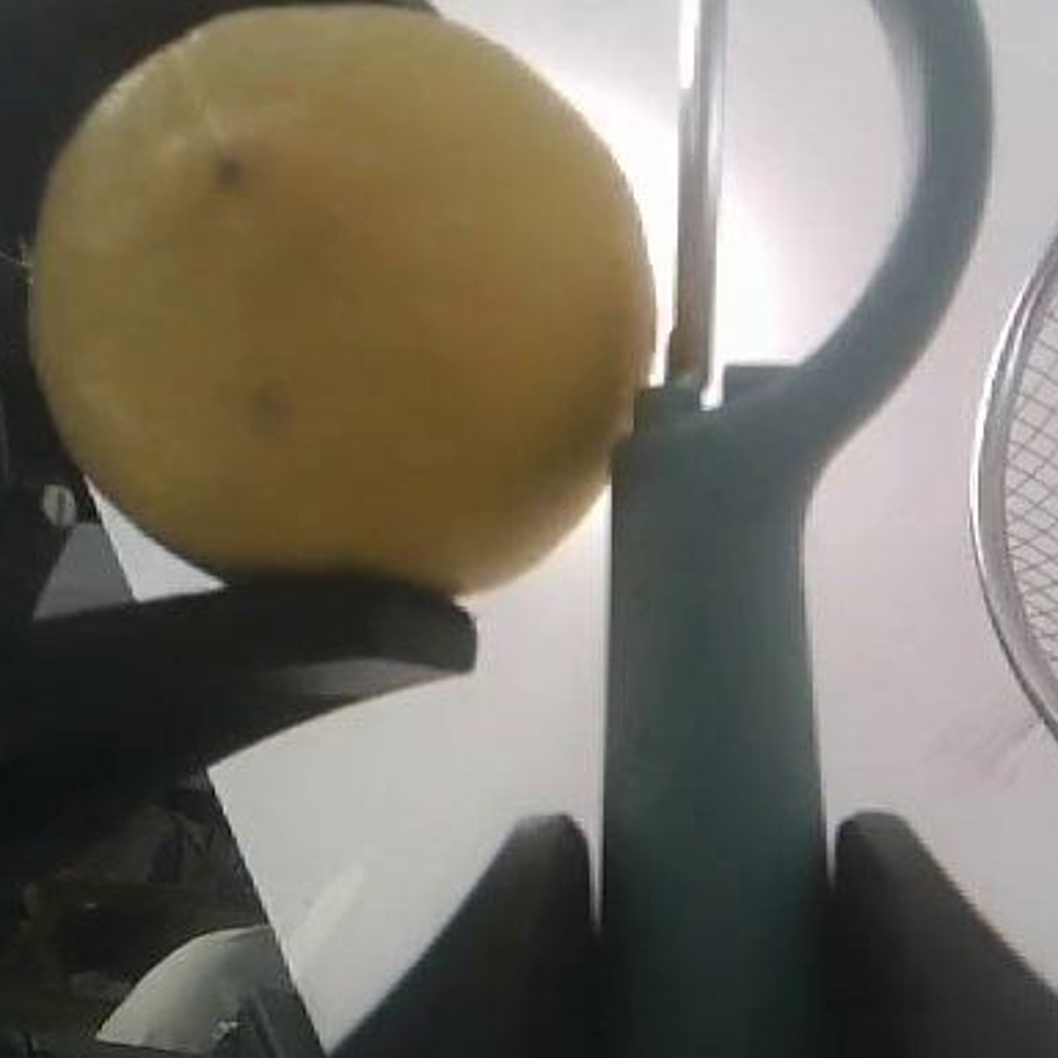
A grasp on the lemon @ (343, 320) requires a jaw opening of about 5.5 centimetres.
